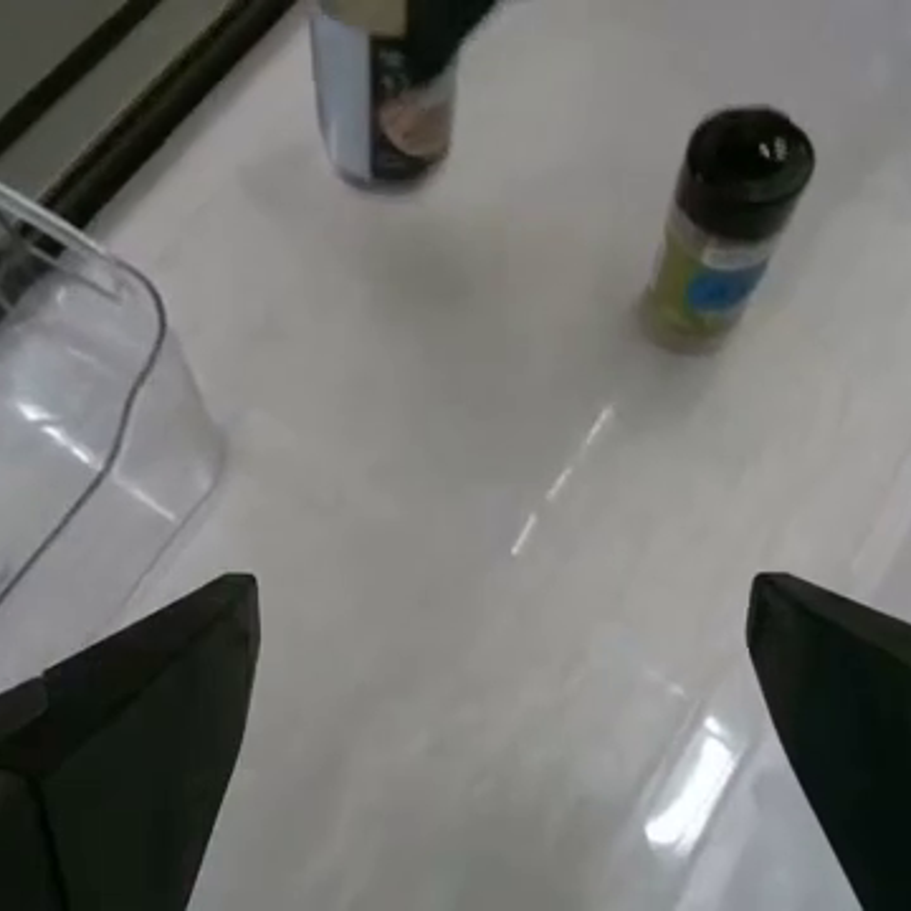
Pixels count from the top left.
Moving straight along its axis, the tool tip reaches the level of the labelled jar located at (378, 115) after 26.2 cm.
The arm's lateral step to align the jaws with the labelled jar located at (378, 115) is 3.3 cm to the left.
To line up on the labelled jar located at (378, 115), the camera view shows the gripper should go up.
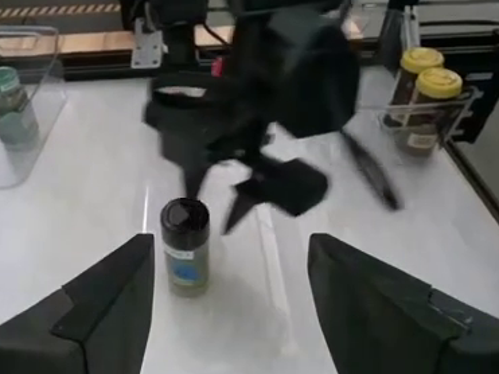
Moving straight along its axis, the tool tip reaches the level of the black-lidded jar after 23.9 cm.
The arm's lateral step to align the jaws with the black-lidded jar is 1.7 cm to the left.
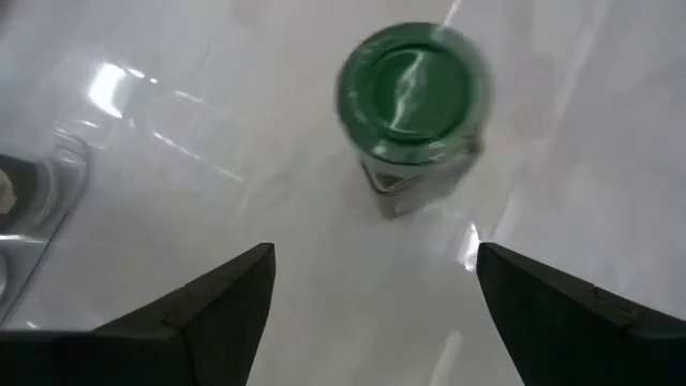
Moving straight along its axis, the tool tip reaches the level of the jar after 0.6 cm.
The arm's lateral step to align the jaws with the jar is 0.9 cm to the right.
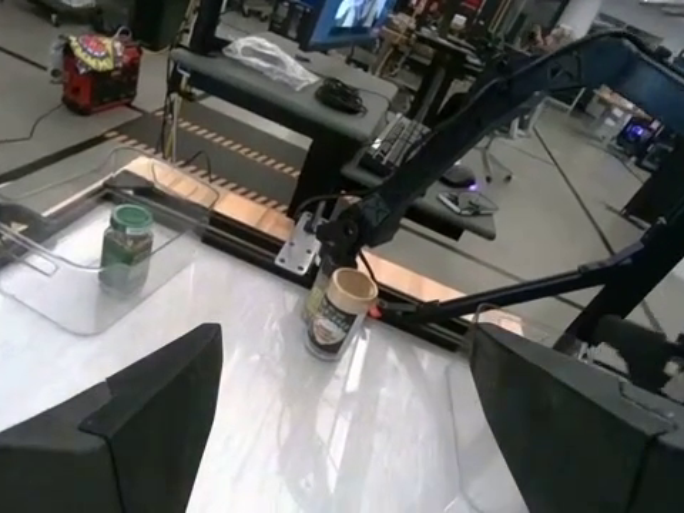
Moving straight along its axis, the tool tip reaches the level of the tan-lidded jar located at (338, 305) after 40.6 cm.
